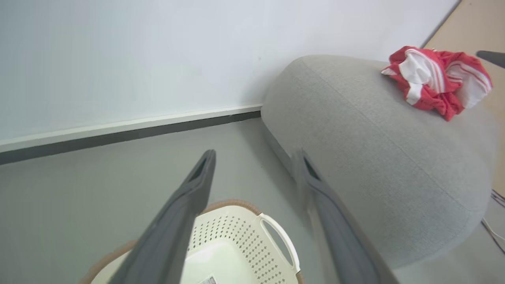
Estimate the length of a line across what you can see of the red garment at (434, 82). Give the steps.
True size: about 12.9 cm
Edge pixels: (424, 109), (448, 51)
Size in the image = sqrt((448 - 424)^2 + (109 - 51)^2) = 63 px
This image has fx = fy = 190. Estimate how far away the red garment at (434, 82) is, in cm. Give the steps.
Depth = focal length * true size / size in the image = 190 * 12.9 / 63 = 38.9 cm
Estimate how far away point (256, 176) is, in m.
0.562
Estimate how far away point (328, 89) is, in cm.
43.4
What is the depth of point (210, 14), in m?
0.398
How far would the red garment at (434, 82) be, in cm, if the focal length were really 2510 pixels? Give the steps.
Depth = focal length * true size / size in the image = 2510 * 12.9 / 63 = 514.0 cm
